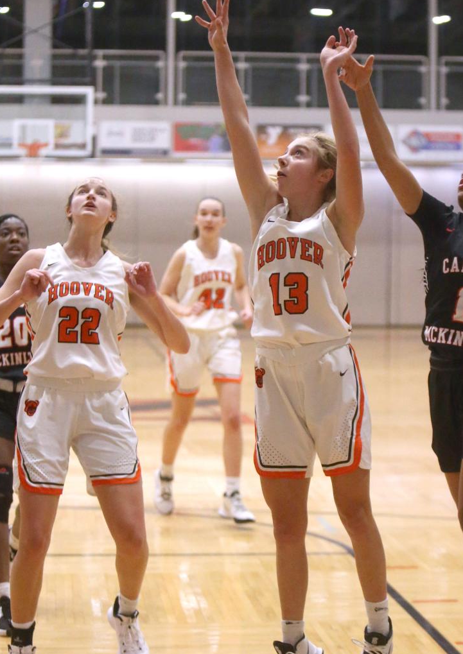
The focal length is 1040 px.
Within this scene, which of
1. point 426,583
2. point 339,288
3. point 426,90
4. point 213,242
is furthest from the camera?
point 426,90

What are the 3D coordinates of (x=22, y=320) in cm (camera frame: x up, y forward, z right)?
(3, 458, -92)

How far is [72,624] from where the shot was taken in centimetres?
451

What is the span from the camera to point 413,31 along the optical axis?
23.0 m

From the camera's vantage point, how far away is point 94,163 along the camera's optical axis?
72.0 ft

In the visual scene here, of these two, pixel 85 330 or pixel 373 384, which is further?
pixel 373 384

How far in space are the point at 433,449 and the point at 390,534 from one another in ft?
8.67

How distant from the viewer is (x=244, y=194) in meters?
3.66

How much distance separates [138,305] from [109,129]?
17.2m

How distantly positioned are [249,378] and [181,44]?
11368 millimetres

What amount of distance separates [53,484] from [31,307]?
65cm

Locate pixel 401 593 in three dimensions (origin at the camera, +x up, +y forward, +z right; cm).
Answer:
(-127, 492, 81)

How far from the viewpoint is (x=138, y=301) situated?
3.97 meters

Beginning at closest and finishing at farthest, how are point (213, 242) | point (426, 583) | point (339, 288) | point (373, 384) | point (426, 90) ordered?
point (339, 288)
point (426, 583)
point (213, 242)
point (373, 384)
point (426, 90)

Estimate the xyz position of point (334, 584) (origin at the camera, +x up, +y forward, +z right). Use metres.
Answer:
(-1.26, 5.06, 0.51)

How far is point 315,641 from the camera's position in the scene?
14.0 ft

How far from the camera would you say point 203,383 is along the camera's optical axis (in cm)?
1338

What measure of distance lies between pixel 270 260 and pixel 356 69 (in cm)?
69

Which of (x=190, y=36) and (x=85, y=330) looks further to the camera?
(x=190, y=36)

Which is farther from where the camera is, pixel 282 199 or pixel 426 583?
pixel 426 583

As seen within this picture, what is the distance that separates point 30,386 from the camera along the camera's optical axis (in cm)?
379

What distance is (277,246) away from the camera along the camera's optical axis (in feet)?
11.2

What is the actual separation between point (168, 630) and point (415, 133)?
1788cm
